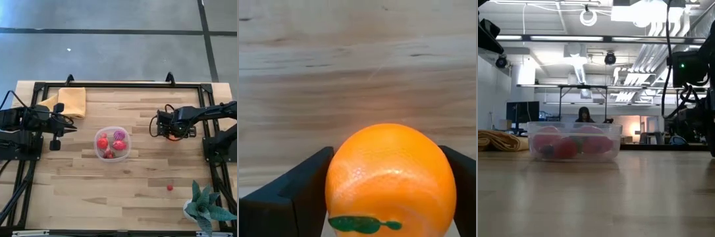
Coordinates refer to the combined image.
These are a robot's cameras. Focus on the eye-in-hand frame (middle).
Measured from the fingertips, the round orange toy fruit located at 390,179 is 3.8 cm away.
